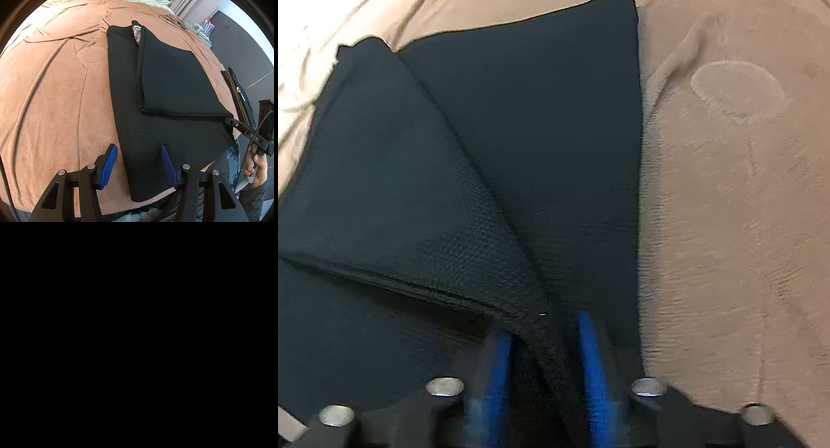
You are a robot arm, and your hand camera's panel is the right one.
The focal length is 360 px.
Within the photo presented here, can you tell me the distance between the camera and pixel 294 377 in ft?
0.563

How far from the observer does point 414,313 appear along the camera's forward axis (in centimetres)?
16.5

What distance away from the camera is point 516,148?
0.202 metres

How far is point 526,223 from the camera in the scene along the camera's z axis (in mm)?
177

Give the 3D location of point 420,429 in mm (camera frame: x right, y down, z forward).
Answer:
(-27, 41, 63)

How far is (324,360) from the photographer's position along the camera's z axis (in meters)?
0.172

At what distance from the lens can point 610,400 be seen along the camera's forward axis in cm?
7.5

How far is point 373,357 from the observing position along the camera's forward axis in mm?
165

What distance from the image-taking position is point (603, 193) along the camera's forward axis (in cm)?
18.3

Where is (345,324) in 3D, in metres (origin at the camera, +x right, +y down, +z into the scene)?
(-0.115, 0.056, 0.177)

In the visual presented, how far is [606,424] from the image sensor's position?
6.9 centimetres

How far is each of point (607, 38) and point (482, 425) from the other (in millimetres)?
252

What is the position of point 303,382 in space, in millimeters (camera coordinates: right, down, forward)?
(-149, 94, 169)
